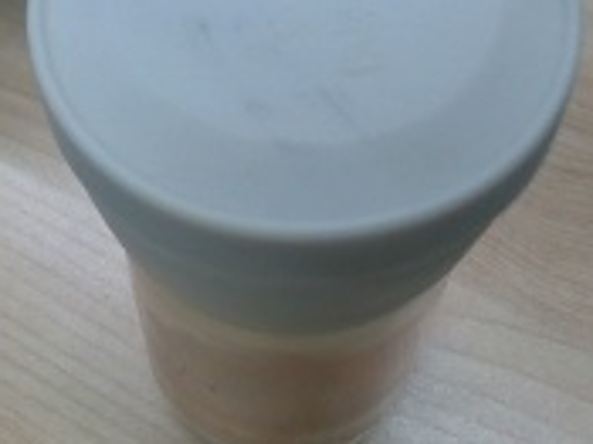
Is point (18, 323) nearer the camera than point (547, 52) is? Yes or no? no
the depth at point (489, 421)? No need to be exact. Maybe 185 mm.
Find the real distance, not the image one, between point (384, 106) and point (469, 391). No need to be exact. 138 mm or so.
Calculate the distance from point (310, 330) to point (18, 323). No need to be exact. That's roughly 126 mm.
